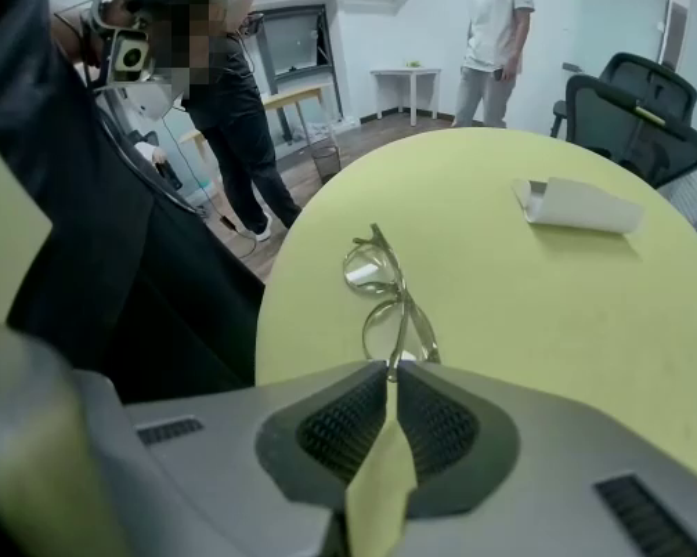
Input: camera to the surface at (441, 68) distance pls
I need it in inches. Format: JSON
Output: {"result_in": 68.4}
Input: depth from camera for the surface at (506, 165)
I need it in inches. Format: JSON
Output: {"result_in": 9.9}
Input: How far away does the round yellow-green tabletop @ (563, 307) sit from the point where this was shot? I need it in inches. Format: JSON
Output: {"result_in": 4.8}
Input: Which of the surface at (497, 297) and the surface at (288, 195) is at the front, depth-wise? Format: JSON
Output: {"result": "surface at (497, 297)"}
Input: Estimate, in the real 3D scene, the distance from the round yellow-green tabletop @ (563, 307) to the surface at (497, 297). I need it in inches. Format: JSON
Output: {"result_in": 2.5}
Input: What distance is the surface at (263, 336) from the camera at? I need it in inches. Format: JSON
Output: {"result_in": 7.3}
